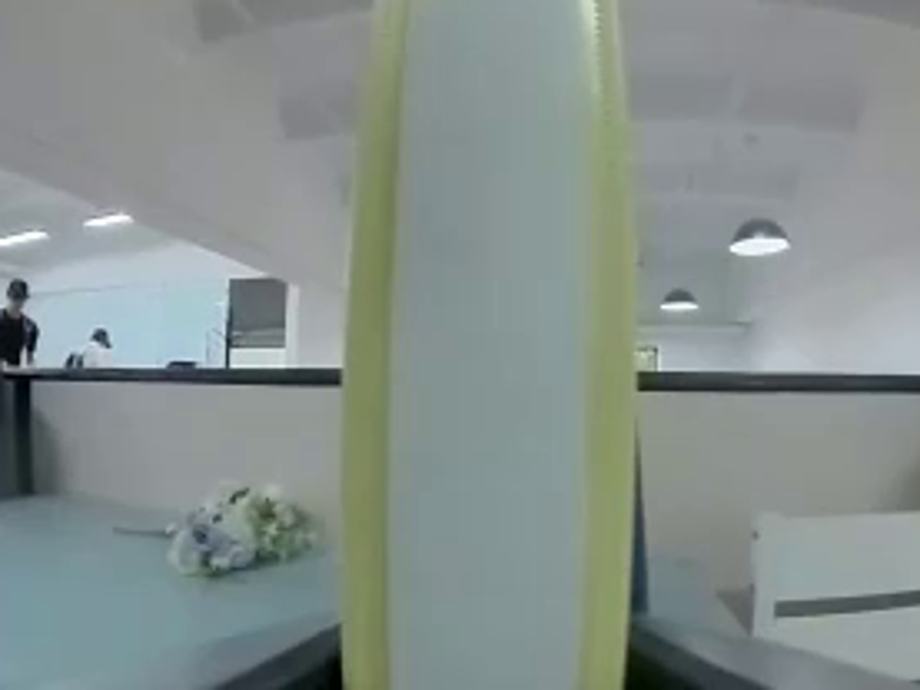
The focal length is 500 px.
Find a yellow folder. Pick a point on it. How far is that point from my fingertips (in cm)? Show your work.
Where the fingertips would meet: at (457, 608), depth ≈ 10.7 cm
Yellow folder: at (486, 366), depth ≈ 7.9 cm
Forward = object depth − fingertip depth = 7.9 − 10.7 = -2.8 cm
Right of the fingertips ≈ 0.7 cm
Down from the fingertips ≈ -5.4 cm
Total distance = √(forward² + right² + down²) = √((-2.8)² + 0.7² + (-5.4)²) = 6.1 cm
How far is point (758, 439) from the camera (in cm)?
66.7
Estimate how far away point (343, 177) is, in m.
5.07
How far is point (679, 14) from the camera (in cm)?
291.5
